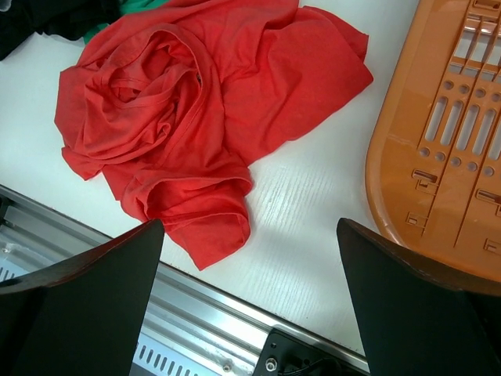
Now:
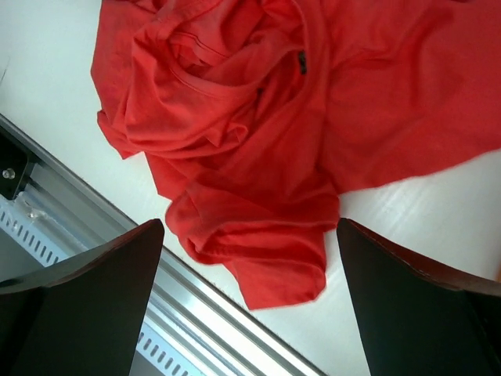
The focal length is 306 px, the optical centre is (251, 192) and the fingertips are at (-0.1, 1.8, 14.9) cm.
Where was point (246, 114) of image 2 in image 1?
[169, 118]
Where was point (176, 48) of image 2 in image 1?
[116, 90]
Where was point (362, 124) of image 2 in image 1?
[248, 113]
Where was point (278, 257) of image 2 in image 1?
[210, 213]
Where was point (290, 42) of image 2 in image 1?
[188, 68]
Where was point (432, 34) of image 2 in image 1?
[271, 49]
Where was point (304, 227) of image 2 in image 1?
[225, 187]
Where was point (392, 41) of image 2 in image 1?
[251, 58]
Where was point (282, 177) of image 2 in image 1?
[201, 156]
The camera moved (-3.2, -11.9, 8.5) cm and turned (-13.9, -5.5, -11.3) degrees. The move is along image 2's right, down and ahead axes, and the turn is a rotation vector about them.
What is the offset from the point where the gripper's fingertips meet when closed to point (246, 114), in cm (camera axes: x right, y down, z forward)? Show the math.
Match in image 1: (169, 118)
Lens distortion: small
Without the rotation = (169, 118) rotated by (13.9, 5.5, 11.3) degrees = (218, 22)
Shift in y = 22 − 114 = -92 px
Pixels from centre = 22 − 192 = -170 px
Depth = (focal length × move down − pixels from centre × move ahead) / shift = (306 × (-11.9) − (-170) × 8.5) / (-92) = (-3641.4 − (-1445)) / (-92) = -2196.4 / (-92) = 23.9 cm
Right of the camera = (x − centre x) × depth / focal length = (246 − 251) × 23.9 / 306 = -0.4 cm
Down from the camera = (y − centre y) × depth / focal length = (114 − 192) × 23.9 / 306 = -6.1 cm
Offset = (right, down, depth) − fingertips = (-0.4, -6.1, 23.9) − (-0.1, 1.8, 14.9) = (-0.3, -7.9, 9.0) cm
If I closed now, would that point be between the fingertips? no
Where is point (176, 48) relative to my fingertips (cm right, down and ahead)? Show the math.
Match in image 1: (116, 90)
Lens distortion: small
Without the rotation = (116, 90) rotated by (13.9, 5.5, 11.3) degrees = (167, -21)
Shift in y = -21 − 48 = -69 px
Pixels from centre = -21 − 192 = -213 px
Depth = (focal length × move down − pixels from centre × move ahead) / shift = (306 × (-11.9) − (-213) × 8.5) / (-69) = (-3641.4 − (-1810.5)) / (-69) = -1830.9 / (-69) = 26.5 cm
Right of the camera = (x − centre x) × depth / focal length = (176 − 251) × 26.5 / 306 = -6.5 cm
Down from the camera = (y − centre y) × depth / focal length = (48 − 192) × 26.5 / 306 = -12.5 cm
Offset = (right, down, depth) − fingertips = (-6.5, -12.5, 26.5) − (-0.1, 1.8, 14.9) = (-6.4, -14.3, 11.6) cm
If I closed now, would that point be between the fingertips? no
